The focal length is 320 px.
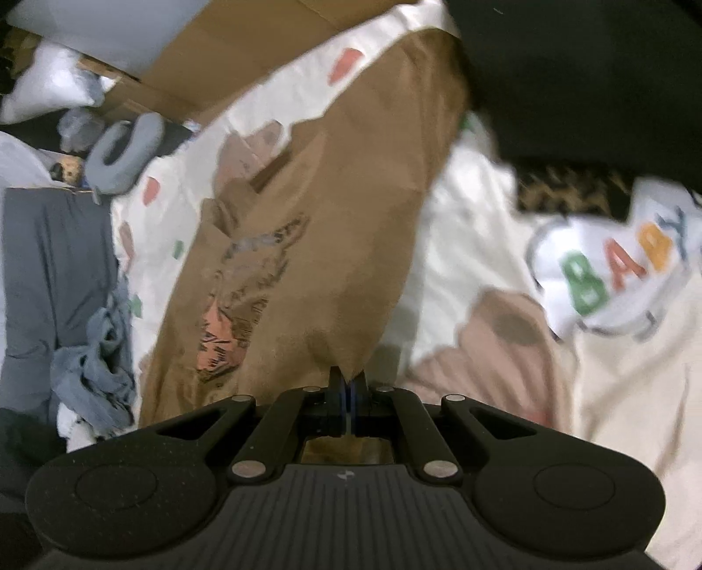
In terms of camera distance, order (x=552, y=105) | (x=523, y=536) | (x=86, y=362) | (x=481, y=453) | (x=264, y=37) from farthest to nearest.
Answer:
(x=86, y=362), (x=264, y=37), (x=552, y=105), (x=481, y=453), (x=523, y=536)

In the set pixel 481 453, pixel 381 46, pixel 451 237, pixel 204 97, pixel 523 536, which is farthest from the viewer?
pixel 204 97

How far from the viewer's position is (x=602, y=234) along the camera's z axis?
0.18 m

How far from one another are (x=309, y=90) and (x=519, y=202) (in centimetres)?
38.5

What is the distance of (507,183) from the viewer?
0.23 meters

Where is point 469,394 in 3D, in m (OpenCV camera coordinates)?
(0.093, 0.074, 0.234)

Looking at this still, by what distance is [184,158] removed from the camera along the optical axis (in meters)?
0.67

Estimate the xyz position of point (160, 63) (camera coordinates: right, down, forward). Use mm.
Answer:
(-451, -564, 536)

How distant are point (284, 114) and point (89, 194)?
0.73 m

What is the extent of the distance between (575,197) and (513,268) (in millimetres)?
73

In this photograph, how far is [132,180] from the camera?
718 mm

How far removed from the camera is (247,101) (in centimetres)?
55.3

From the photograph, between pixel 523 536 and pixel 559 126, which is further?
pixel 559 126

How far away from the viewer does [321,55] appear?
44.3 cm

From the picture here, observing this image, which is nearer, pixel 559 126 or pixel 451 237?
pixel 559 126

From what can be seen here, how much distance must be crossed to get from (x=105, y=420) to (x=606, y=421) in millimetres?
897

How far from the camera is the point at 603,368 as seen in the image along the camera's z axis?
17.2cm

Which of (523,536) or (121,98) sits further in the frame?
(121,98)

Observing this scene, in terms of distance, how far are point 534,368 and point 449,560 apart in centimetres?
20.7

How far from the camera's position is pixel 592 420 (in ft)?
0.55

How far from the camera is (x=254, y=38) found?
1.558ft

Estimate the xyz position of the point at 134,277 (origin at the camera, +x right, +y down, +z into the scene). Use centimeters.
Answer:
(-55.6, -5.6, 72.3)

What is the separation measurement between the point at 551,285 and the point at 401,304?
5.04 inches
